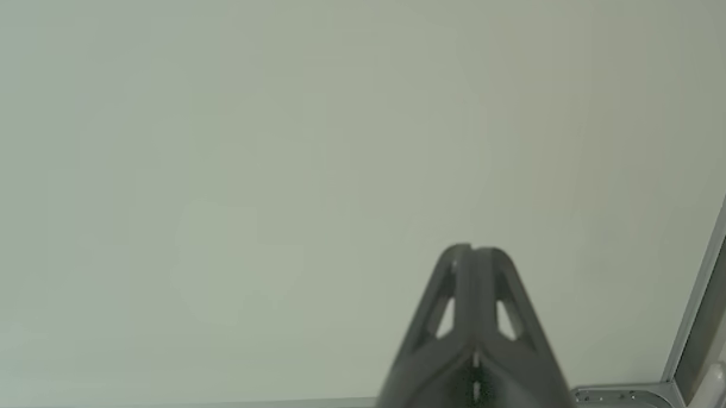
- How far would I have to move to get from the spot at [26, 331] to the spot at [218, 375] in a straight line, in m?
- approx 0.263 m
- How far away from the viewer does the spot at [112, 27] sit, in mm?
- About 636 mm.
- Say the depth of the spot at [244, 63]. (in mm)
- Close to 651 mm.
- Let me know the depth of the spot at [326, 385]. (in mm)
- That's 920 mm.
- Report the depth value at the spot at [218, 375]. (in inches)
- About 36.0 in.
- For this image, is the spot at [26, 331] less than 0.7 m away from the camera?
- nope
